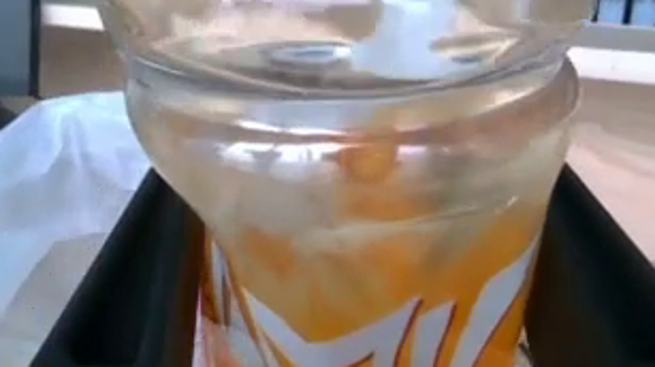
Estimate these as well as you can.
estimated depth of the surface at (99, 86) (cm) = 74.0
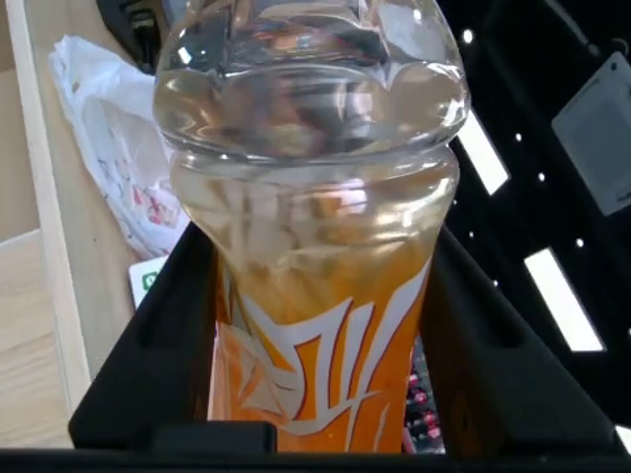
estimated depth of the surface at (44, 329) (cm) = 32.0
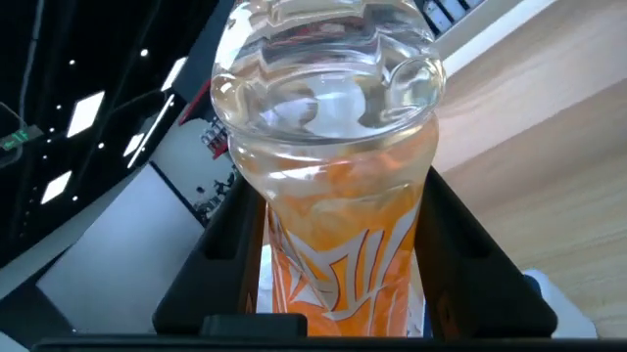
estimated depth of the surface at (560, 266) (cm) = 29.2
